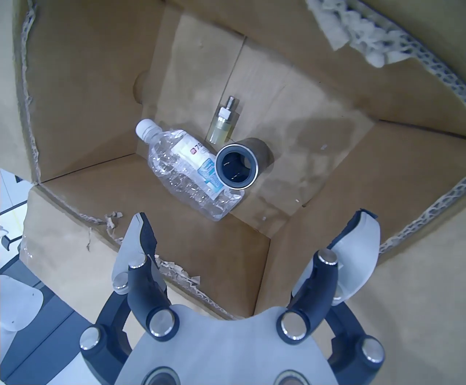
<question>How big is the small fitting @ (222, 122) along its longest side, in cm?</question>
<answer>roughly 7.3 cm</answer>
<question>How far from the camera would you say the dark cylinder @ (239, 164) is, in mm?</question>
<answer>roughly 235 mm</answer>
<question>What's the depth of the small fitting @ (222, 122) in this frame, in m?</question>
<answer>roughly 0.243 m</answer>
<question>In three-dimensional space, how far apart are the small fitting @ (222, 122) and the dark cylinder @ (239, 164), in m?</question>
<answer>roughly 0.066 m</answer>
